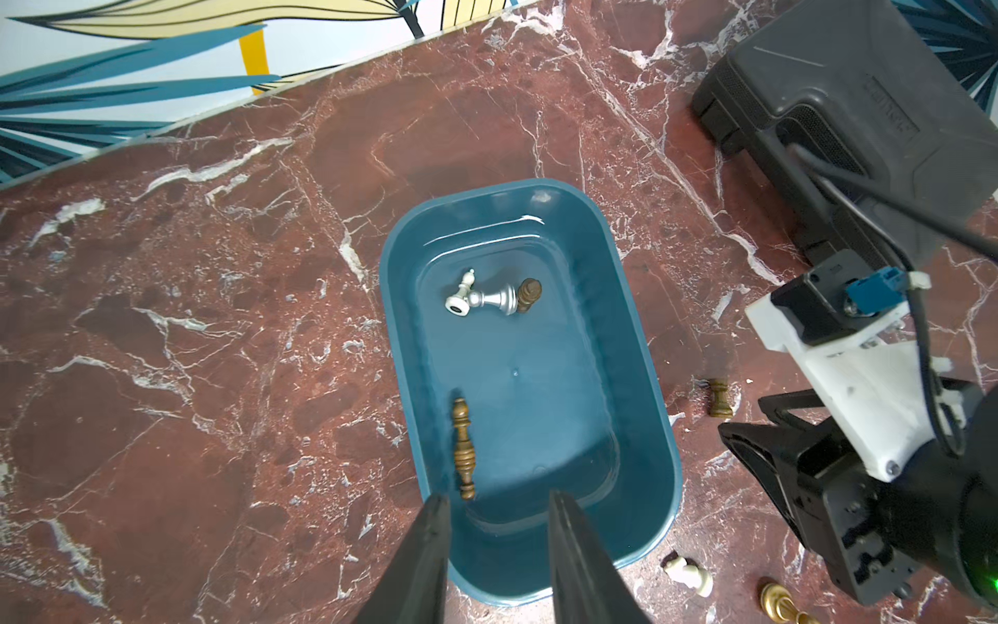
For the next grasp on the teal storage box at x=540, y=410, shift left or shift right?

Right

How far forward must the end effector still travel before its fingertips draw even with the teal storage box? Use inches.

Roughly 6.3 inches

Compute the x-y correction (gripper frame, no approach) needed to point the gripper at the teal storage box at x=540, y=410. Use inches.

1.4 inches to the right and 4.4 inches down

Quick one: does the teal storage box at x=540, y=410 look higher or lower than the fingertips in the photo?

Higher

